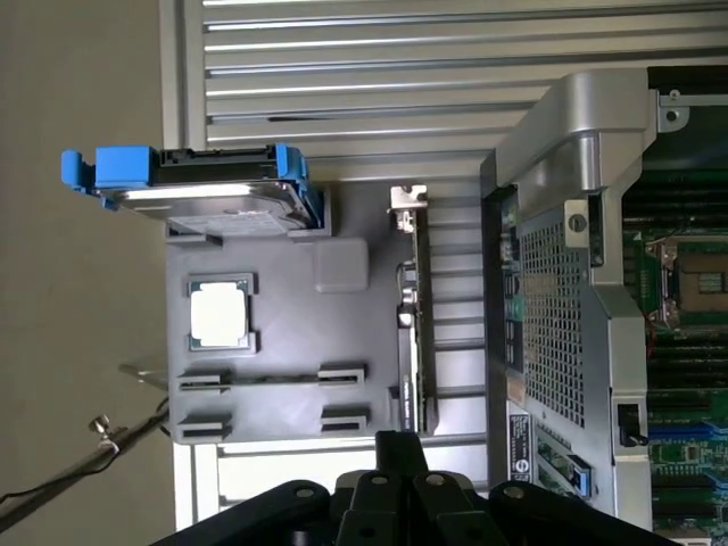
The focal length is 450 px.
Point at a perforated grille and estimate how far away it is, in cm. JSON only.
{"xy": [552, 267], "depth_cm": 26.5}
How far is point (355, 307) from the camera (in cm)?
36.6
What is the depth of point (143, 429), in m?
0.61
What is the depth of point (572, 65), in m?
0.38
